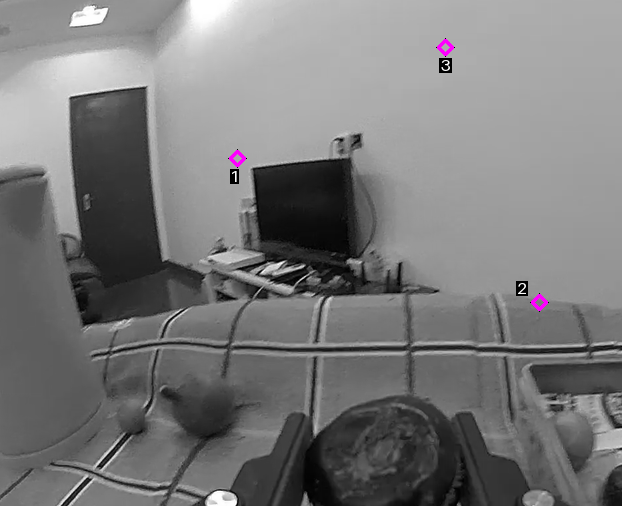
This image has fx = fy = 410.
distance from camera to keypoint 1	2.80 meters
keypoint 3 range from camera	1.40 meters
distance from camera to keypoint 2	0.33 meters
